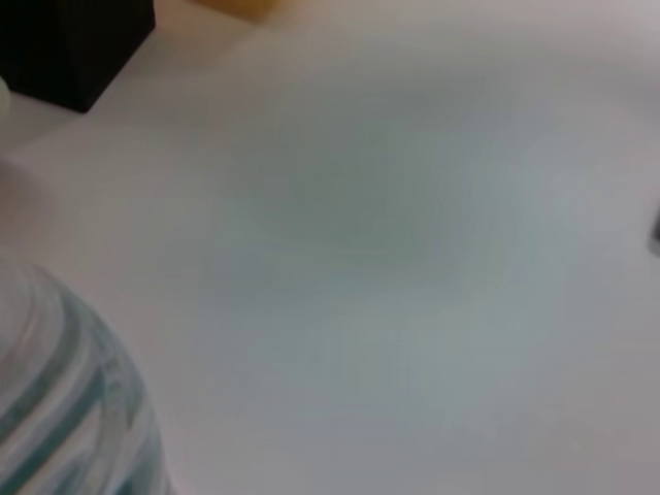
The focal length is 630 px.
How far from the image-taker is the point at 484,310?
0.804 ft

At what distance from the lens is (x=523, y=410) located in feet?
0.734

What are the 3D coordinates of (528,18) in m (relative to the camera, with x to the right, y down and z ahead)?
(0.116, -0.131, 0.358)

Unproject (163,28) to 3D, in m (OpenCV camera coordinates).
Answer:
(-0.079, -0.111, 0.316)

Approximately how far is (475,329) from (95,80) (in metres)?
0.192

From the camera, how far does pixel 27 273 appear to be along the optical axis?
0.227m

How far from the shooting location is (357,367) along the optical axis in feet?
0.740

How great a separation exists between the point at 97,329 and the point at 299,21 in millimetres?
199

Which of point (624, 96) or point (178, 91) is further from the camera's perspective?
point (624, 96)

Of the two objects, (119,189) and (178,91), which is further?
(178,91)

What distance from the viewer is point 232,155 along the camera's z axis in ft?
0.902

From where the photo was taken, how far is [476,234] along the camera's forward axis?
0.266 metres

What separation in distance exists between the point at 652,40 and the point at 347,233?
0.765 feet

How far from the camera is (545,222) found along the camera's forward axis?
0.900 feet

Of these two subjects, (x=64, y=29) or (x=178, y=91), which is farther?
(x=178, y=91)

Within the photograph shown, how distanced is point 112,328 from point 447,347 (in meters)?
0.121

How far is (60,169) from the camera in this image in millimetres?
259

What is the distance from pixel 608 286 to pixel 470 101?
0.369ft

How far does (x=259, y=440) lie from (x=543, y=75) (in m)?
0.240

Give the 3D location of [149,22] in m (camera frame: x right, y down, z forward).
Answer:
(-0.084, -0.110, 0.307)

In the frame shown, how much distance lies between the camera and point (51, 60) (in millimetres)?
255

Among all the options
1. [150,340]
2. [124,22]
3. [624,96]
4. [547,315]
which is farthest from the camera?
[624,96]

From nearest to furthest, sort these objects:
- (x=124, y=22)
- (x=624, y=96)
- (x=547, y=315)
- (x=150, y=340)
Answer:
(x=150, y=340) → (x=547, y=315) → (x=124, y=22) → (x=624, y=96)
